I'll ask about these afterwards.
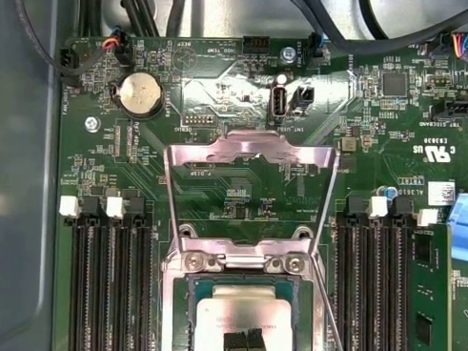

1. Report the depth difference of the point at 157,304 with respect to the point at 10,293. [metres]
0.031 meters.
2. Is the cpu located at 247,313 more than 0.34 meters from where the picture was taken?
No.
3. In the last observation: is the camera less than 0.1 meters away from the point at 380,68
No.
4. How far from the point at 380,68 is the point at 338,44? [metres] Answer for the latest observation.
0.032 meters.
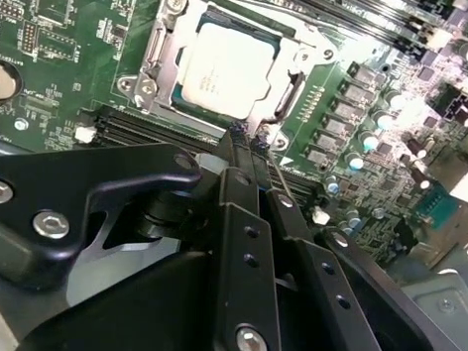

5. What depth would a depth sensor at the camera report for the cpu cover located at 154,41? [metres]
0.197 meters.
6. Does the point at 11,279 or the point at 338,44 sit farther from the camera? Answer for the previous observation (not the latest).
The point at 338,44.
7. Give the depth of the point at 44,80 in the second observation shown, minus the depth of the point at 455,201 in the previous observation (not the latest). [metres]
0.036 meters.
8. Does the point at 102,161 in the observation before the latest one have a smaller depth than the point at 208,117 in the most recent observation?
Yes.
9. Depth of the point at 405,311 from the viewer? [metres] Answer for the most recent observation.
0.099 meters.
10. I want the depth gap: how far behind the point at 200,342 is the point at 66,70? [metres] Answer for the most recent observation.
0.144 meters.
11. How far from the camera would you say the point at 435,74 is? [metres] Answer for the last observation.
0.214 meters.
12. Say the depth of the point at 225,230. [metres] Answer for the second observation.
0.089 meters.
